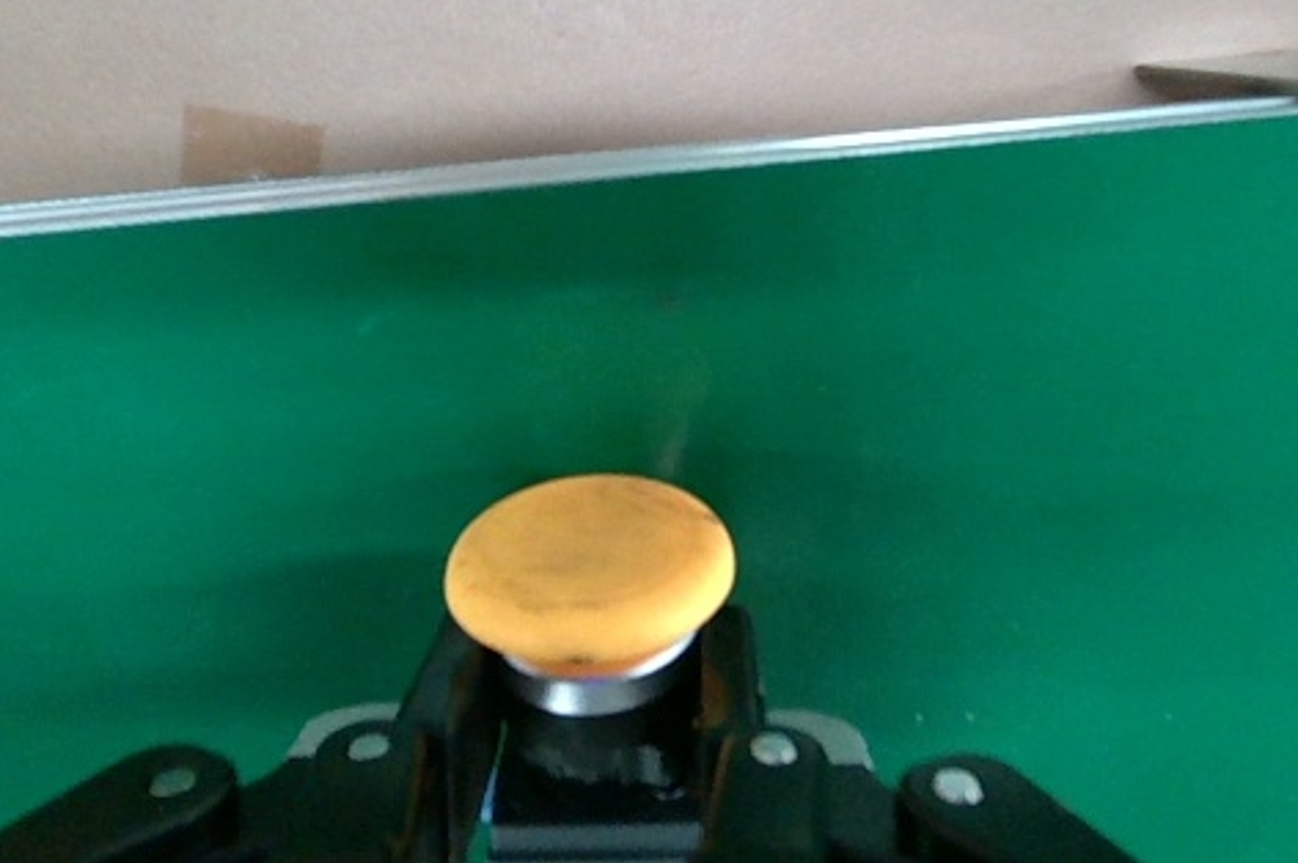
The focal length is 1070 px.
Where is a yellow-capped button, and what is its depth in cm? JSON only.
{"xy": [578, 575], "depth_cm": 14.2}
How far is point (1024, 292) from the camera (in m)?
0.163
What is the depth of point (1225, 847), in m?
0.190
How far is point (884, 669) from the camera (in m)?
0.179
